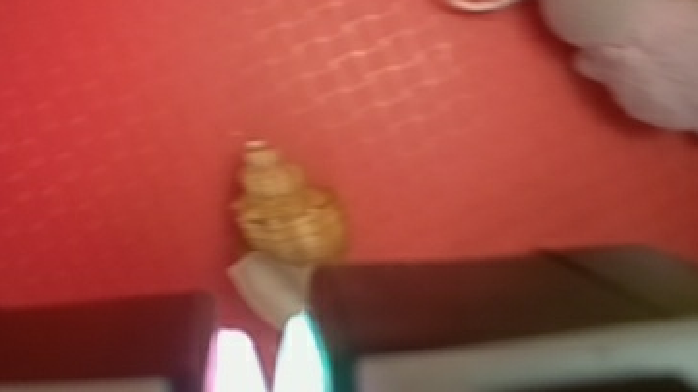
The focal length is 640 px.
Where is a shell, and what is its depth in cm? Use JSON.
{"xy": [292, 221], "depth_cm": 16.2}
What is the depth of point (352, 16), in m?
0.20
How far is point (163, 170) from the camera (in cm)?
19.4
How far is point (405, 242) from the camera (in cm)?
19.3
